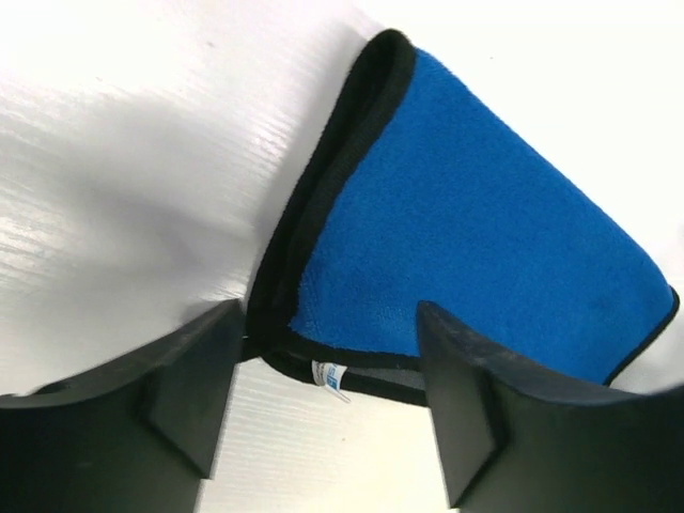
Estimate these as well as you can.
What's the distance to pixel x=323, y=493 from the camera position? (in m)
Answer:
around 0.229 m
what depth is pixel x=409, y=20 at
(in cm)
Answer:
around 17.3 cm
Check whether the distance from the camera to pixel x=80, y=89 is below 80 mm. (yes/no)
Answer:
no
